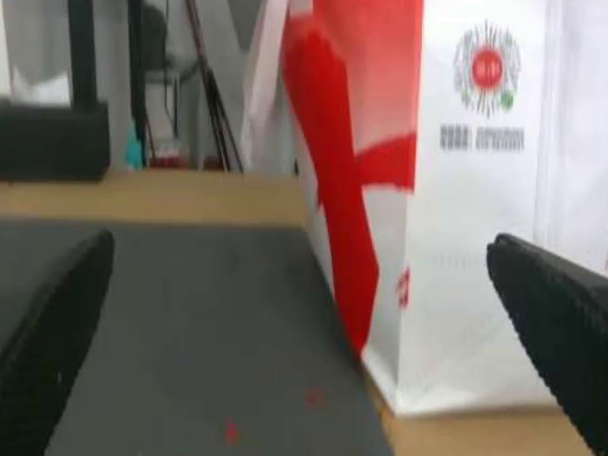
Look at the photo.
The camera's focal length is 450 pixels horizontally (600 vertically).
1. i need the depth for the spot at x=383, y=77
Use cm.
Approximately 31.9cm.
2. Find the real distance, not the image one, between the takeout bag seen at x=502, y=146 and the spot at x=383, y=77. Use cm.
It's about 8.8cm.
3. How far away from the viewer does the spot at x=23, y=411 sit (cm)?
That's 7.3cm.
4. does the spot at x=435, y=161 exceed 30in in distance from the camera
no
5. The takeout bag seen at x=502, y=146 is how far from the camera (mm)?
Roughly 318mm from the viewpoint.
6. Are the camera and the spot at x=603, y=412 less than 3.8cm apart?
no
